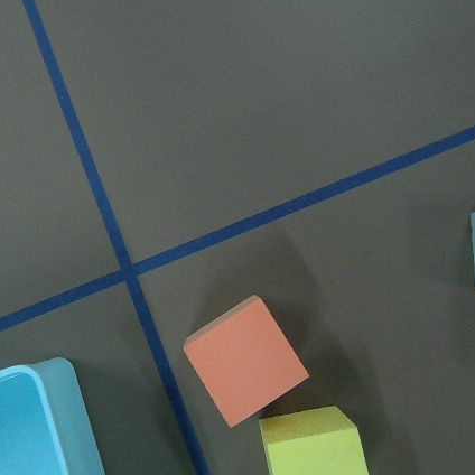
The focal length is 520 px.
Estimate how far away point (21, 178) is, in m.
0.43
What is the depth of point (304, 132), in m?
0.42
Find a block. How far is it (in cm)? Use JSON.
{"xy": [247, 363], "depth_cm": 35.1}
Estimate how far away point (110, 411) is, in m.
0.41
